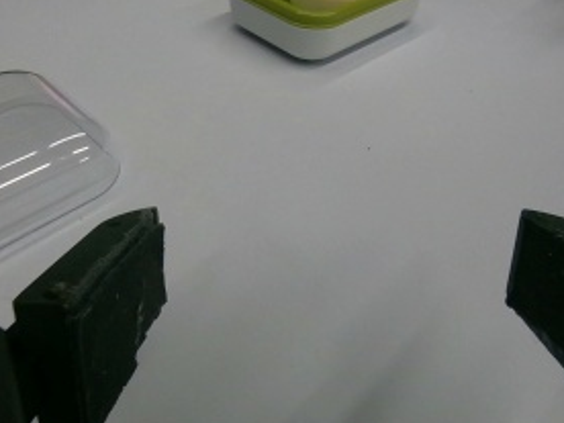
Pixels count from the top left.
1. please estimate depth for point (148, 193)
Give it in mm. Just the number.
219
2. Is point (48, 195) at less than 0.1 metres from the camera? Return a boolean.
False
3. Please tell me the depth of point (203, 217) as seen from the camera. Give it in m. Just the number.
0.21
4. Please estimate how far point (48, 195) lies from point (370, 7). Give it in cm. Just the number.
23
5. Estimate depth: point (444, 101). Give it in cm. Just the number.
28
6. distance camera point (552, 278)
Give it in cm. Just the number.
8
